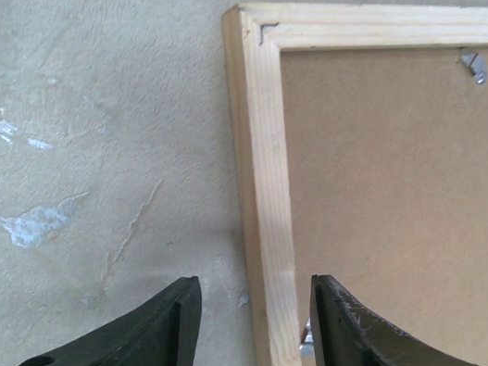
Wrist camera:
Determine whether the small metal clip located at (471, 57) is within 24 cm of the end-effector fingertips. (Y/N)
Y.
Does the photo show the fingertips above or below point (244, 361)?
Above.
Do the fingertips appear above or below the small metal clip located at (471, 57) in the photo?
Below.
